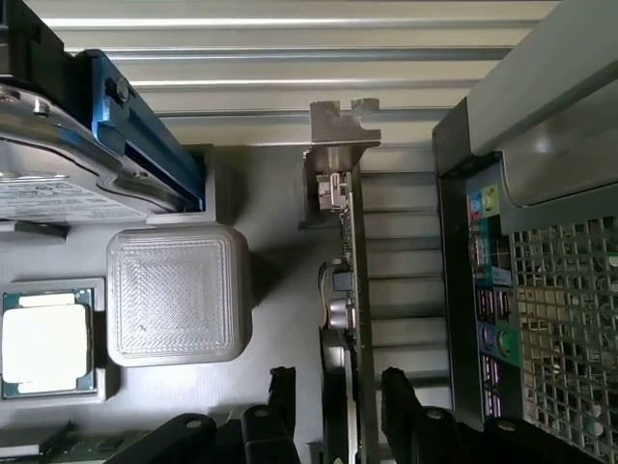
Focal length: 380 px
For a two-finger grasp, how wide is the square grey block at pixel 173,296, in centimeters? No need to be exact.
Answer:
3 centimeters
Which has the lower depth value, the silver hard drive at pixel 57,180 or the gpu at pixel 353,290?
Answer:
the silver hard drive
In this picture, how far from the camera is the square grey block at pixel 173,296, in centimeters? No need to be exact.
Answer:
8 centimeters
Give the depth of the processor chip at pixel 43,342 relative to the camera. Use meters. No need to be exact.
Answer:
0.19 meters
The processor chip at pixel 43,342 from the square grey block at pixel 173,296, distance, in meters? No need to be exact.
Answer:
0.17 meters
